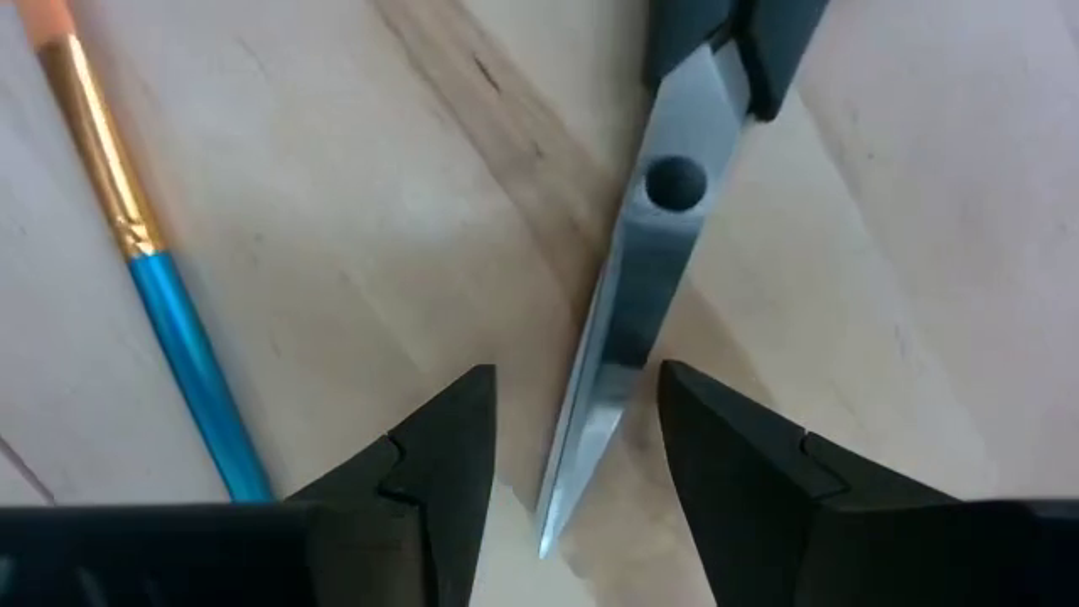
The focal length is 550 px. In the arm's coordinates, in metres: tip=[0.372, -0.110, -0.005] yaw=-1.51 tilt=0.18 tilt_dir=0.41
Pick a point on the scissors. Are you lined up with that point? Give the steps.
Scissors: at (633, 322)
Where the gripper would land: (590, 392)
Error right in the image ≈ 0.008 m
Error up in the image ≈ 0.015 m
Image right, in the arm's axes = (cos(yaw), sin(yaw)) = (cos(-1.51), sin(-1.51)) = (0.061, -0.998)
Image up, in the arm's axes = (-sin(yaw), cos(yaw)) = (0.998, 0.061)
Move = error right × image right + error up × image up = 0.008 × (0.061, -0.998) + 0.015 × (0.998, 0.061) = (0.015, -0.007) m
Target = tip + move = (0.372, -0.110) + (0.015, -0.007) = (0.387, -0.117) m
Length of the move = √(0.015² + (-0.007)²) = 0.017 m
Lined up (within 0.02 m)? 0.017 < 0.02, so yes
